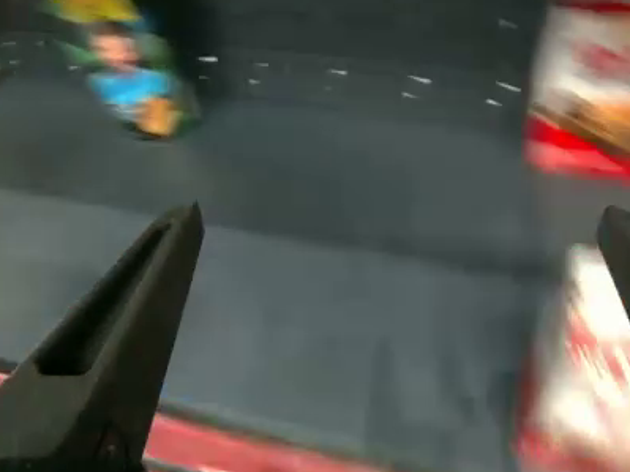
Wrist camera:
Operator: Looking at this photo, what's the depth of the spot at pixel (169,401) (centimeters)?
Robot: It's about 33.2 cm away.
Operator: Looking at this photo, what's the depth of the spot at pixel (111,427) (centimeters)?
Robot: It's about 8.0 cm away.
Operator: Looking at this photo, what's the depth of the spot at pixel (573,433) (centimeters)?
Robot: It's about 21.2 cm away.
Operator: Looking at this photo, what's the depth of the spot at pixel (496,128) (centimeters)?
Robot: It's about 42.4 cm away.
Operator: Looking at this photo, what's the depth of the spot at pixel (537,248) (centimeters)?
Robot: It's about 35.0 cm away.
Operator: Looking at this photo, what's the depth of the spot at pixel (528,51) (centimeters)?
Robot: It's about 38.6 cm away.
